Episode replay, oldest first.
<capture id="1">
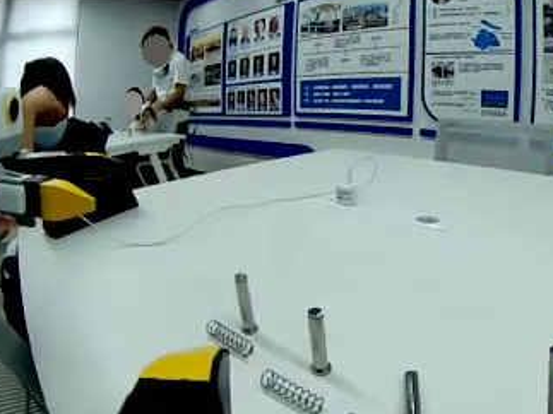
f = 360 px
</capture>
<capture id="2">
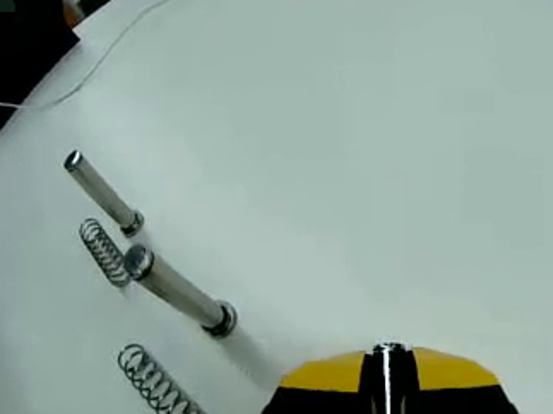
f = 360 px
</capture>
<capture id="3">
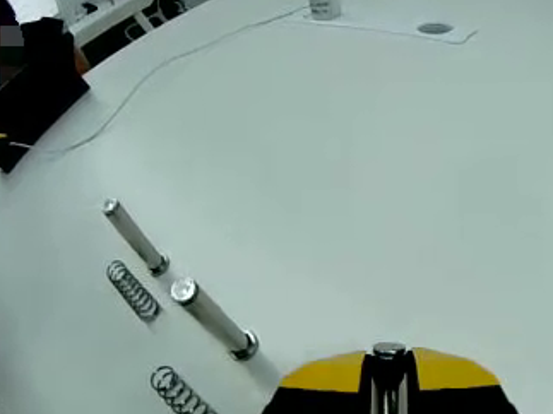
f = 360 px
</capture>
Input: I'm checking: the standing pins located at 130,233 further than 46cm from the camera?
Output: no
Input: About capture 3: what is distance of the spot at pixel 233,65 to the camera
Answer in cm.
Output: 42.9
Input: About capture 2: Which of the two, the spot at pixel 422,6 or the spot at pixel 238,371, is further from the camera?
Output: spot at pixel 422,6
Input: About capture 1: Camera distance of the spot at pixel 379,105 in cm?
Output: 250.4
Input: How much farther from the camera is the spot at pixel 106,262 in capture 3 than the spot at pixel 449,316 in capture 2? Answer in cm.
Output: 13.3
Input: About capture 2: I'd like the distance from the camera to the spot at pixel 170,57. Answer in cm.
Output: 32.3
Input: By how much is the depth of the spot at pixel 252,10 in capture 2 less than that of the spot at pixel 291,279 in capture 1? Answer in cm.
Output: 9.5
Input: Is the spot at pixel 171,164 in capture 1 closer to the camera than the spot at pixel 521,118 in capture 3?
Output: no
